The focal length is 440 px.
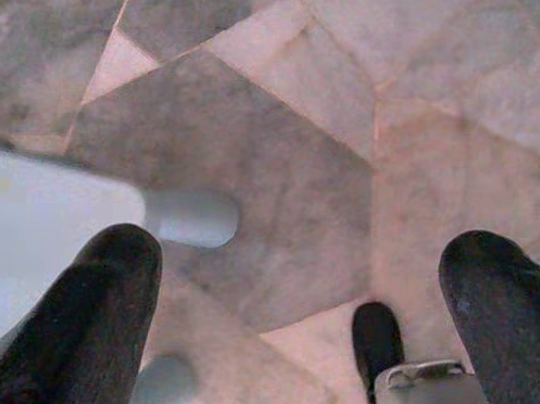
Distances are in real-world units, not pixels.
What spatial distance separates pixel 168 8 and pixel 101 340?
2.526 ft

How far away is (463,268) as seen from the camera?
9.2 centimetres

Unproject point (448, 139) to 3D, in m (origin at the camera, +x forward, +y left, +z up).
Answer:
(0.655, -0.263, 0.092)

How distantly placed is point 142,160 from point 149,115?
0.244ft

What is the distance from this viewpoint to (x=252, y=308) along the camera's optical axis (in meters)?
0.665

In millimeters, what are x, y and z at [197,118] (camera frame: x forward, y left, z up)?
(715, 117, 133)

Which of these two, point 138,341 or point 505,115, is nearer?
point 138,341

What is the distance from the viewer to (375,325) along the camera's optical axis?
617 millimetres

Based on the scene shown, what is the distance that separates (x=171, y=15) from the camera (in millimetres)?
740

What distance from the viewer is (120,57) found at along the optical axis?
0.749m

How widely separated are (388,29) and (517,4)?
0.190m

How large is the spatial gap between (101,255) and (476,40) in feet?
2.355

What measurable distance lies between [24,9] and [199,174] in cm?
44.8

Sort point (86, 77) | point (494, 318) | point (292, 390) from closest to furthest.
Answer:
point (494, 318) → point (292, 390) → point (86, 77)

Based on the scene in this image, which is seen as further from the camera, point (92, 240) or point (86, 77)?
point (86, 77)

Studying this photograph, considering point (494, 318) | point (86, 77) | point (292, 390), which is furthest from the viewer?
point (86, 77)

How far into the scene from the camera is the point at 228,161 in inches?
27.47

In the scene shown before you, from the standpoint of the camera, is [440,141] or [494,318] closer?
[494,318]

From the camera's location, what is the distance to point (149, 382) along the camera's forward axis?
604mm

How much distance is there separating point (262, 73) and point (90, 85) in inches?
11.61

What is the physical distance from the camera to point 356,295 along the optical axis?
0.646m

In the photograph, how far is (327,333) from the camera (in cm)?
64.6

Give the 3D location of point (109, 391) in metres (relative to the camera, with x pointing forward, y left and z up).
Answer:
(0.070, 0.026, -0.030)
